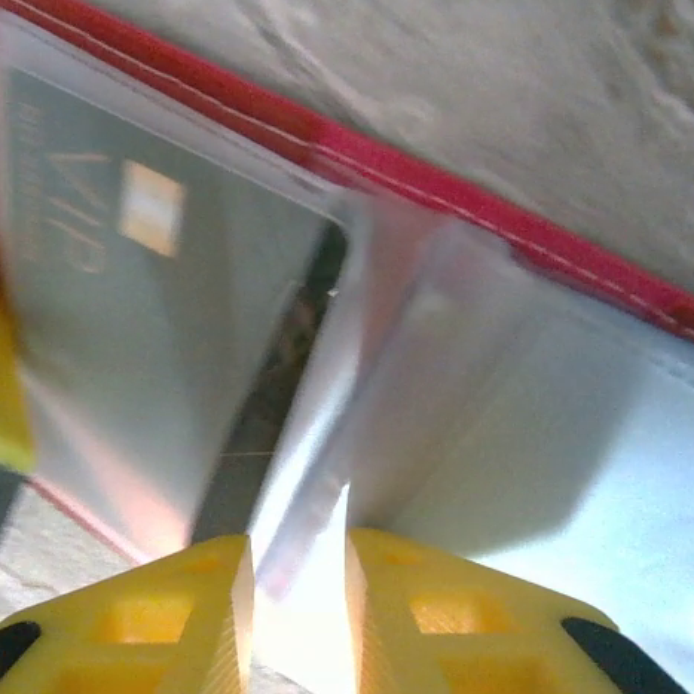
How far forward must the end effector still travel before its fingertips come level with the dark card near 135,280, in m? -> ~0.020m
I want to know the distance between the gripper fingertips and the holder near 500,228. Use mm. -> ~60mm
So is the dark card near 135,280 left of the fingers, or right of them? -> left
